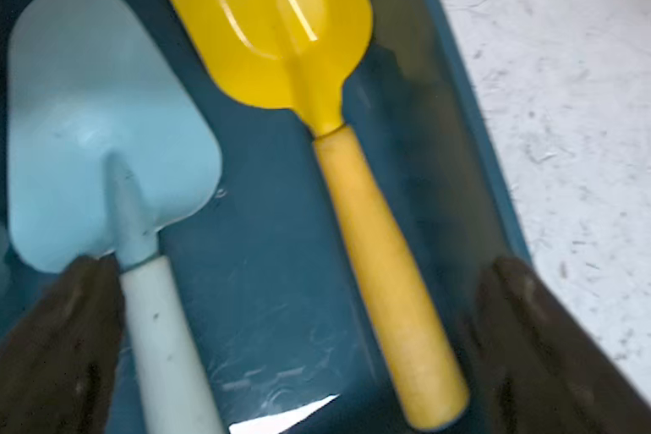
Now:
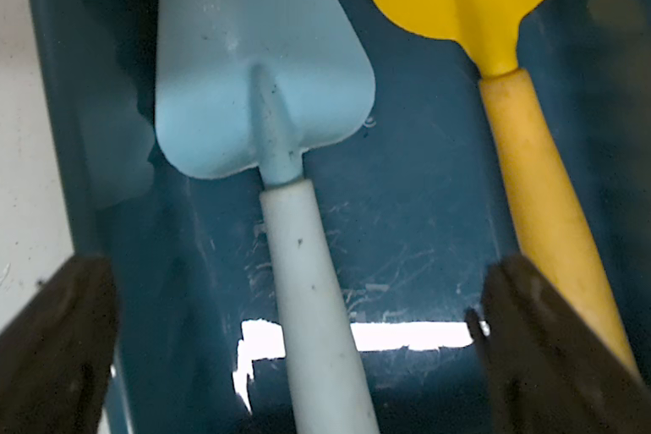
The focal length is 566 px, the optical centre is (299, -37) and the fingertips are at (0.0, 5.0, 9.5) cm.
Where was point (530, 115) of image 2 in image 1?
[355, 165]
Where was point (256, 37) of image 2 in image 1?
[108, 128]
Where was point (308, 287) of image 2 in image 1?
[164, 358]
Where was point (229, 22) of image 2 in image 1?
[81, 117]
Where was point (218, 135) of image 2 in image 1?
[74, 227]
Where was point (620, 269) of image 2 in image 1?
[444, 291]
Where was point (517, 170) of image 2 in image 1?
[349, 215]
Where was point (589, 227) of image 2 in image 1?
[413, 257]
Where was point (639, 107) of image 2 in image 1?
[440, 147]
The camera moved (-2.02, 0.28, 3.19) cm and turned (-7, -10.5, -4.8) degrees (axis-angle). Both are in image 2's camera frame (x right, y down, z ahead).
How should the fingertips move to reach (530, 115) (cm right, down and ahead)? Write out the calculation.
Same point in image 1: (355, 165)
Lens distortion: small
With the camera's turn undone = (355, 165) rotated by (7, 10.5, 4.8) degrees = (444, 103)
Disparity in x = 444 - 530 = -86 px
Pixels from centre = 444 - 299 = 145 px
Depth = (focal length * move right - pixels from centre * move ahead) / disparity = (566 * (-2.02) - 145 * 3.19) / (-86) = (-1143.32 - 462.55) / (-86) = -1605.87 / (-86) = 18.7 cm
Right of the camera ≈ 7.6 cm
Down from the camera ≈ 4.7 cm
Offset = (right, down, depth) - fingertips = (7.6, 4.7, 18.7) - (0.0, 5.0, 9.5) = (7.6, -0.3, 9.2) cm
Between the fingers? no
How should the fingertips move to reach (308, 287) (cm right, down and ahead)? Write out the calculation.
Same point in image 1: (164, 358)
Lens distortion: small
With the camera's turn undone = (164, 358) rotated by (7, 10.5, 4.8) degrees = (249, 246)
Disparity in x = 249 - 308 = -59 px
Pixels from centre = 249 - 299 = -50 px
Depth = (focal length * move right - pixels from centre * move ahead) / disparity = (566 * (-2.02) - (-50) * 3.19) / (-59) = (-1143.32 - (-159.5)) / (-59) = -983.82 / (-59) = 16.7 cm
Right of the camera ≈ 0.2 cm
Down from the camera ≈ 9.0 cm
Offset = (right, down, depth) - fingertips = (0.2, 9.0, 16.7) - (0.0, 5.0, 9.5) = (0.2, 4.0, 7.2) cm
Between the fingers? no
